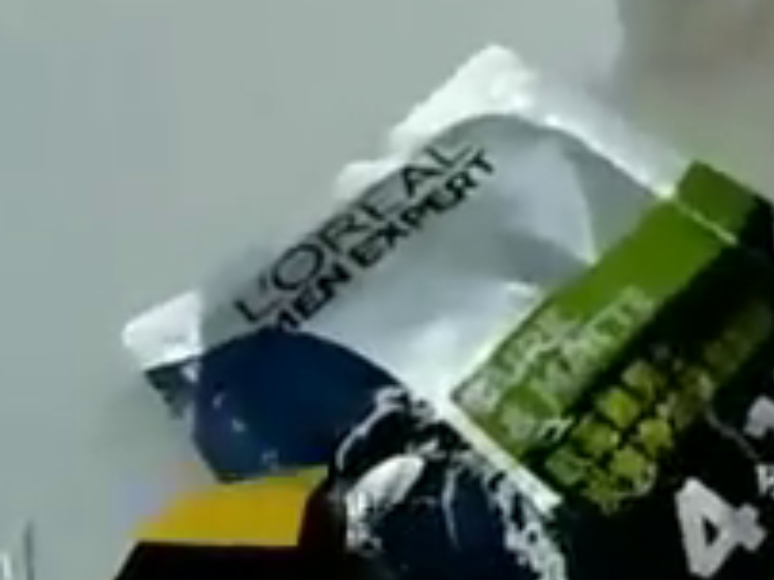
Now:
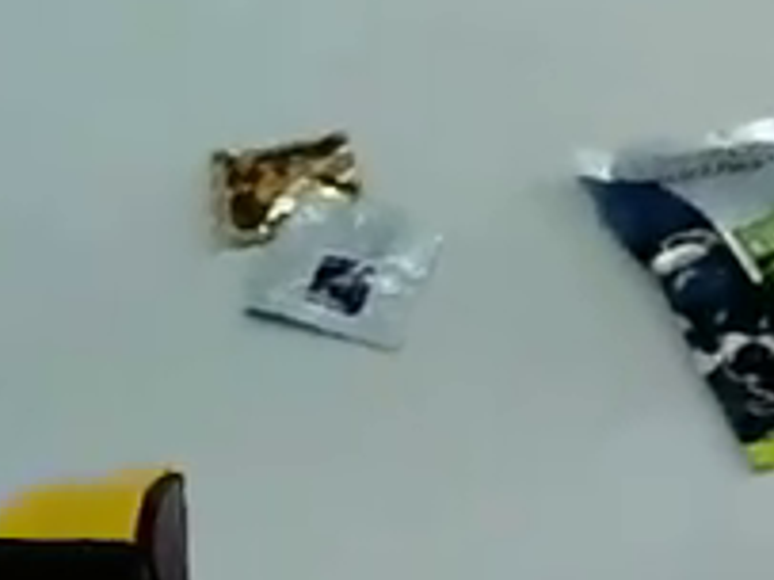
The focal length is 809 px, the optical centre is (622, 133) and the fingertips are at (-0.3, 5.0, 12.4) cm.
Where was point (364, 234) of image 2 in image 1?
out of view
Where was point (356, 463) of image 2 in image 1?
out of view
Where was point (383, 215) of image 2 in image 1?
out of view
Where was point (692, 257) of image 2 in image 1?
[398, 489]
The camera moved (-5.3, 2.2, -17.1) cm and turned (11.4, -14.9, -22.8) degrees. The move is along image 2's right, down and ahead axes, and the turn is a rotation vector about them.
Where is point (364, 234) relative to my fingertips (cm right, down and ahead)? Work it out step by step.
In image 1: out of view, so can't triangulate
Depth by eye ~ 30.1 cm
Right of the camera ~ -10.0 cm
Down from the camera ~ 3.9 cm
From the fingertips = (right, down, depth) - fingertips = (-10.0, 3.9, 30.1) - (-0.3, 5.0, 12.4) = (-9.7, -1.1, 17.7) cm
Would closing now pinch that exact spot? no
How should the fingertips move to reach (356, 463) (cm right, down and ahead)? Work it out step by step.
In image 1: out of view, so can't triangulate
Depth by eye ~ 22.1 cm
Right of the camera ~ -8.1 cm
Down from the camera ~ 10.0 cm
From the fingertips = (right, down, depth) - fingertips = (-8.1, 10.0, 22.1) - (-0.3, 5.0, 12.4) = (-7.8, 5.0, 9.7) cm
Would closing now pinch that exact spot? no
